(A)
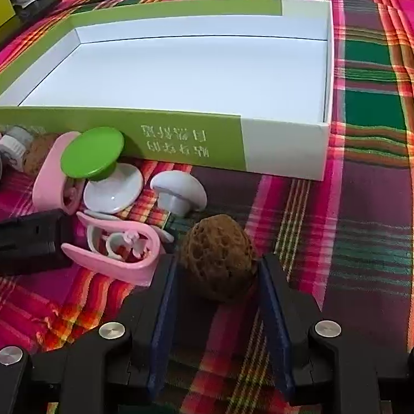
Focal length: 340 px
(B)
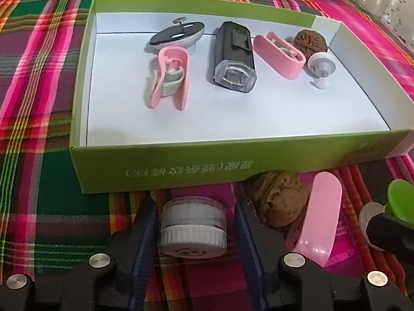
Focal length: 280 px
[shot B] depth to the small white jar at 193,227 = 100 mm
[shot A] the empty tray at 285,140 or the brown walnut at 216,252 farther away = The empty tray
